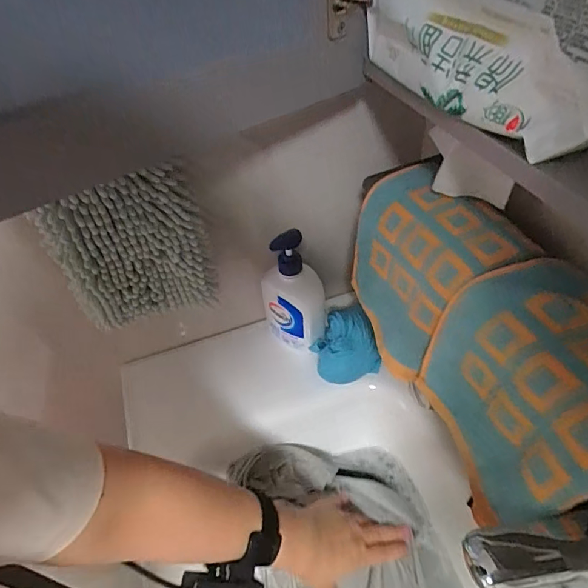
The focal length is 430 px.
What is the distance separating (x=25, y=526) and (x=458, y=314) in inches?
12.97

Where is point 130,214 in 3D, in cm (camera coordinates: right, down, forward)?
(-16.1, -7.9, 42.7)

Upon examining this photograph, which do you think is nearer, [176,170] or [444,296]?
[444,296]

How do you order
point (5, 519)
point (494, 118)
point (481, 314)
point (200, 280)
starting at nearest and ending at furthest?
point (5, 519) → point (494, 118) → point (481, 314) → point (200, 280)

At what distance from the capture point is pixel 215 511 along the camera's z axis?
0.350 metres

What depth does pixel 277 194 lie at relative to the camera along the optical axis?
59.7 centimetres

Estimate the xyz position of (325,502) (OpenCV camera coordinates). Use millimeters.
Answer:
(36, 241, 499)

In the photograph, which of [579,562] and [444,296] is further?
[444,296]

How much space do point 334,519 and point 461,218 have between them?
0.348 meters

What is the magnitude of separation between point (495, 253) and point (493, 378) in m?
0.107

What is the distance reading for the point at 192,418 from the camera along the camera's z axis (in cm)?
61.3

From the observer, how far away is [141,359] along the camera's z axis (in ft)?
2.101

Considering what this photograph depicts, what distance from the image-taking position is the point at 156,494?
32.0 centimetres

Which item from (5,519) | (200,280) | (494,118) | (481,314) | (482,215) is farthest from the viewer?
(200,280)

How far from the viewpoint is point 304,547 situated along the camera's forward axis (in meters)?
0.412

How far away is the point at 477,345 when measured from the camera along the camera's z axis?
1.136ft

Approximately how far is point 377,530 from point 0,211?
502 millimetres

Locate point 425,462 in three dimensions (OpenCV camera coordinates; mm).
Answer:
(179, 229, 587)

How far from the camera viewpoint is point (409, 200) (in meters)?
0.434

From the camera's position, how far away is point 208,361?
64.9cm

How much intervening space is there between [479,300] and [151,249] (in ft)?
1.066

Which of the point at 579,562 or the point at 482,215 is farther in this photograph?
the point at 482,215

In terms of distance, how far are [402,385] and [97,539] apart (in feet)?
1.347
